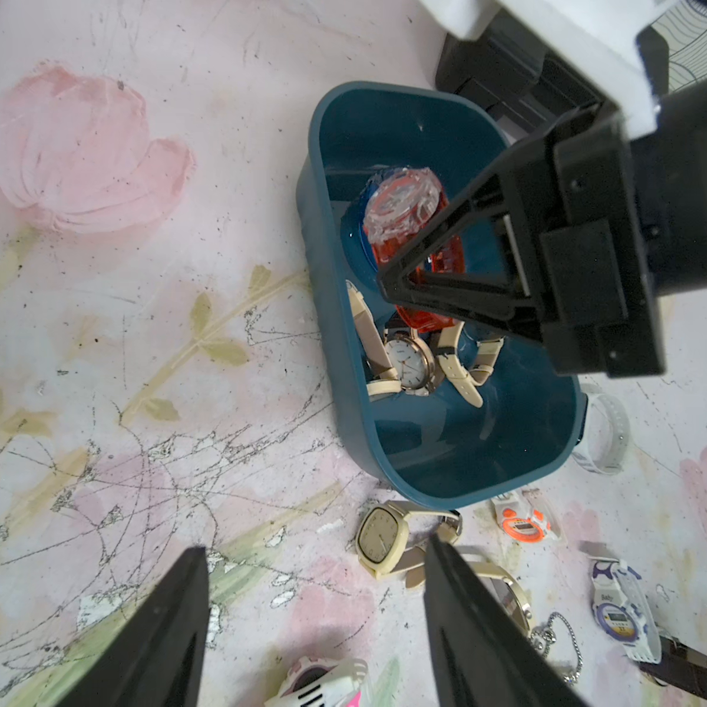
(1) What's the distance between the gripper's fingertips and the dark teal storage box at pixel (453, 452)?
Solution: That's about 21.2 centimetres.
(2) What's the distance between the gripper's fingertips and the beige-strapped watch at pixel (462, 376)?
Solution: That's about 20.3 centimetres.
